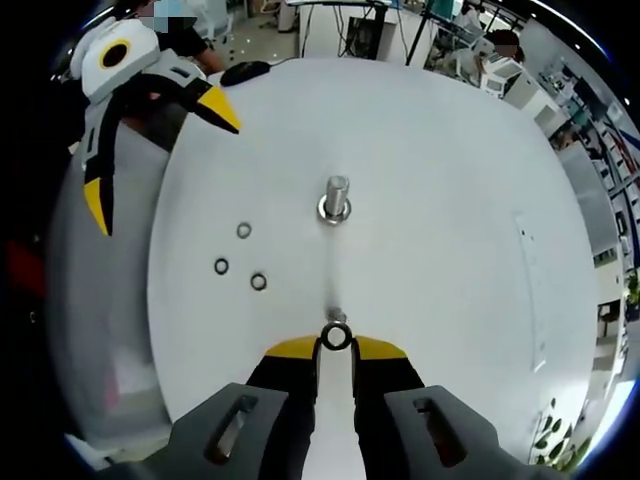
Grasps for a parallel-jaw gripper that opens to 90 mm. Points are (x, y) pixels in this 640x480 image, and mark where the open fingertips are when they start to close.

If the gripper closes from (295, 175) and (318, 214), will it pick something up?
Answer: No

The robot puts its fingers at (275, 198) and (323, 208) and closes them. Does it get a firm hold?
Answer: No

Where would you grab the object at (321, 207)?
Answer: [[315, 197], [355, 204]]

